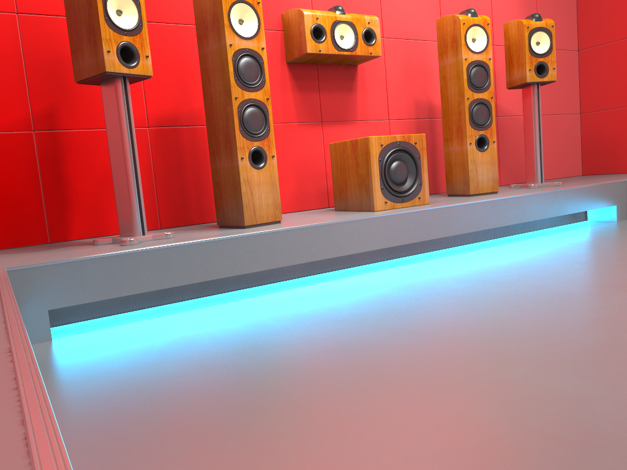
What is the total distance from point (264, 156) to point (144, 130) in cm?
68

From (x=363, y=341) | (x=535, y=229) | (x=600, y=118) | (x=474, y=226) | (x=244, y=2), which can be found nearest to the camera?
(x=363, y=341)

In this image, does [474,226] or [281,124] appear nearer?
[474,226]

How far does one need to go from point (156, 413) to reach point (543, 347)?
35.0 inches

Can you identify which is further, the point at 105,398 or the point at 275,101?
the point at 275,101

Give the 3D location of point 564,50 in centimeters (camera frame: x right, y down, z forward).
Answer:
(198, -145, 428)

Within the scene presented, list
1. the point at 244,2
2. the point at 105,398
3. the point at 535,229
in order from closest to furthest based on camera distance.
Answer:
the point at 105,398, the point at 244,2, the point at 535,229

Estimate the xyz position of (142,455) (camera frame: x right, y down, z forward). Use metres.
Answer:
(-0.30, 0.38, 0.94)

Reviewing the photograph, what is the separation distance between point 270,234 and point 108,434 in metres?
1.18

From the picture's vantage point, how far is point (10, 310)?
1.01 meters

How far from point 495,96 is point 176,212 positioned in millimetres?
2474

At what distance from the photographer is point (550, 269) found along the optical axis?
215 centimetres

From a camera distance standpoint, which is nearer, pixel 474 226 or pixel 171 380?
pixel 171 380

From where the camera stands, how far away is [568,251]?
2507 mm

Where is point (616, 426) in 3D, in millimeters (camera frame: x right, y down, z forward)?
(498, 316, 893)

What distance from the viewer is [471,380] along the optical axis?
1.13m

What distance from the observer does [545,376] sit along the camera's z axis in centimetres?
112

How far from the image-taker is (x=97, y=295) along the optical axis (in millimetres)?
1806

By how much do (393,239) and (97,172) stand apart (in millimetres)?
1404

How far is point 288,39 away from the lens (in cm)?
296

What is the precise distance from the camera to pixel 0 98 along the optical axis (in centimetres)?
231

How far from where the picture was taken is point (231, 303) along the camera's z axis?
80.3 inches

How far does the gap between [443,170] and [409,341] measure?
2.44m
